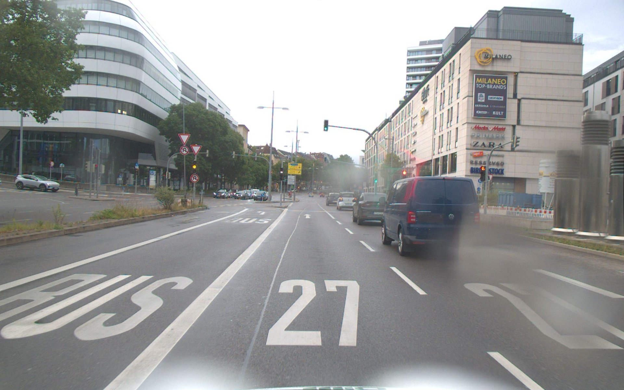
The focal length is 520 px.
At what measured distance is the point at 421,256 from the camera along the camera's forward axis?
13157 mm

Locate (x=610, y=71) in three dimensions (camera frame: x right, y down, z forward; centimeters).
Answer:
(4298, -1675, 7700)

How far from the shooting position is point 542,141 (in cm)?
6766

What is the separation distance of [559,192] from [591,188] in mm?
2028

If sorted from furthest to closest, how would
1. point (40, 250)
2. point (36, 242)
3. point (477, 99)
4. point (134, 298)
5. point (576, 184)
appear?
point (477, 99) → point (576, 184) → point (36, 242) → point (40, 250) → point (134, 298)

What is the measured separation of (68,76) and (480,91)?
1914 inches

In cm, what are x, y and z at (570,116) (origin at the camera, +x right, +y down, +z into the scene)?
(3265, -922, 6758)

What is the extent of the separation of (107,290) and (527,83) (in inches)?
2699

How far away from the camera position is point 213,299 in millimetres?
7458

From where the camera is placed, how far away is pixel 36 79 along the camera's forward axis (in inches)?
1226

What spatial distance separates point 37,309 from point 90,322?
88 centimetres

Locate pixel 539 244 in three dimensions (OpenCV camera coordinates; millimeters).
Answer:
(7395, 1664, 17470)

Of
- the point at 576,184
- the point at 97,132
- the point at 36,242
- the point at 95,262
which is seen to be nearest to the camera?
the point at 95,262

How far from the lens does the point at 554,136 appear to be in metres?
67.8

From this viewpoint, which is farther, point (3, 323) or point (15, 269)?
point (15, 269)

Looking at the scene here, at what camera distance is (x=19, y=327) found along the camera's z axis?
5772mm

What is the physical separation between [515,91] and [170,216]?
176ft

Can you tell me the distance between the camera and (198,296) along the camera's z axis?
25.6 ft

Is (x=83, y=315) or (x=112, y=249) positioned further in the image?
(x=112, y=249)

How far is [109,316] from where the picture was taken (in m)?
6.35

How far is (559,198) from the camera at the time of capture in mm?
19571

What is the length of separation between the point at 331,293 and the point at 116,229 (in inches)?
585

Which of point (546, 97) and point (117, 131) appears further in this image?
point (117, 131)
